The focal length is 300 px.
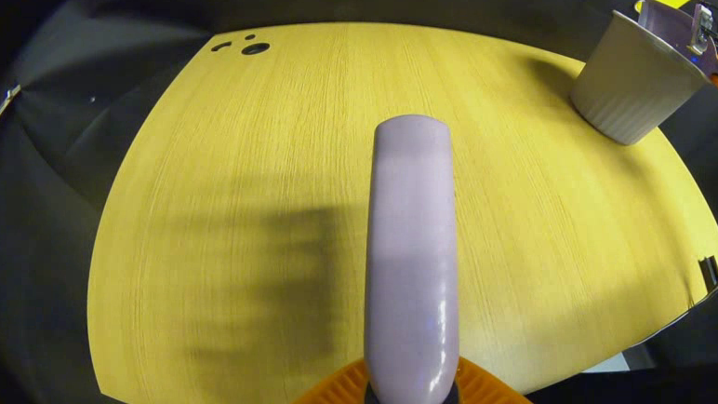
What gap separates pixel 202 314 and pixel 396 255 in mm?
210

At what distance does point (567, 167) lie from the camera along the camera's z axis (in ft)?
1.042

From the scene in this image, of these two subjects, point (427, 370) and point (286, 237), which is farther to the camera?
point (286, 237)

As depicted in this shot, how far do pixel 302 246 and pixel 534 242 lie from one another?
0.743ft

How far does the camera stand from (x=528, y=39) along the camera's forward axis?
510 mm

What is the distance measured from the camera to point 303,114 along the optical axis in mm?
353

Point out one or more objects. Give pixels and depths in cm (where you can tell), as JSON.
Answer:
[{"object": "garbage bin", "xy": [631, 83], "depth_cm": 25.7}, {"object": "dustpan", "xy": [669, 22]}, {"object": "tabletop", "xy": [259, 190], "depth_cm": 29.1}, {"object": "small broom", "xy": [411, 246], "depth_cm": 11.2}]

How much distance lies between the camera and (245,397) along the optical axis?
18.2 centimetres

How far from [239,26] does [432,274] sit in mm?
702

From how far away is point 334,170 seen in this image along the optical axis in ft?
0.998

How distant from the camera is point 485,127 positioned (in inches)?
13.74

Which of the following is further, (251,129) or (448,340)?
(251,129)

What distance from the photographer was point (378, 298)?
10.6 cm

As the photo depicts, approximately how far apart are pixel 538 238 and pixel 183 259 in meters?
0.355

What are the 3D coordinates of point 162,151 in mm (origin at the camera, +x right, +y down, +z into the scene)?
(-263, -80, 327)

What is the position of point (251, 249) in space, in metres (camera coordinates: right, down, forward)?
(-0.099, 0.047, 0.256)

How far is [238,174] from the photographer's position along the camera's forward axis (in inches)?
11.91
